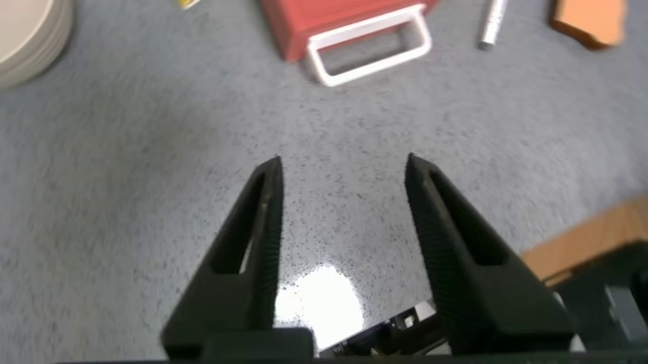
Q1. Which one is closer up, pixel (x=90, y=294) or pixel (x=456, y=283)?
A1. pixel (x=456, y=283)

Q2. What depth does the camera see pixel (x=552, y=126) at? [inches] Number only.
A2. 18.9

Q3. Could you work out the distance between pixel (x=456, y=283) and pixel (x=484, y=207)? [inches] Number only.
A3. 16.5

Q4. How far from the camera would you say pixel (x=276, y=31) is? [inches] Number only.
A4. 14.9

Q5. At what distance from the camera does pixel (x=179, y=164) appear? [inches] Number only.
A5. 14.5

